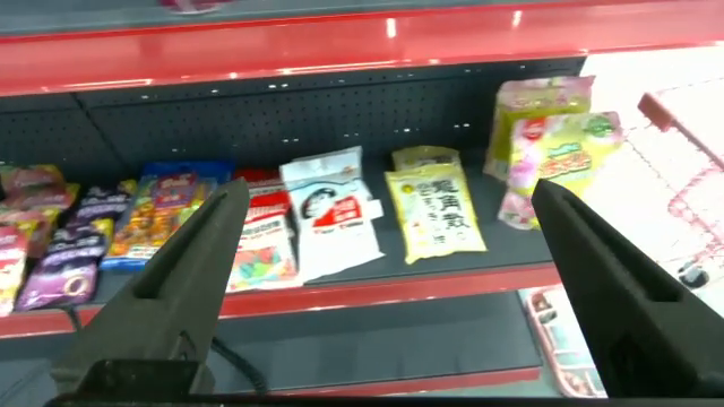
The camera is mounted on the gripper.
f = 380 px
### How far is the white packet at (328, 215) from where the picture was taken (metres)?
0.629 metres

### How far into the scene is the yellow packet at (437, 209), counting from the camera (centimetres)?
65.1 centimetres

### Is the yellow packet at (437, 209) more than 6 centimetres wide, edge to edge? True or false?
true

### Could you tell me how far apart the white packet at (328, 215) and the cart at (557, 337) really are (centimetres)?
72.0 centimetres

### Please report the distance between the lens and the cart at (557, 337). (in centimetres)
95.8 centimetres

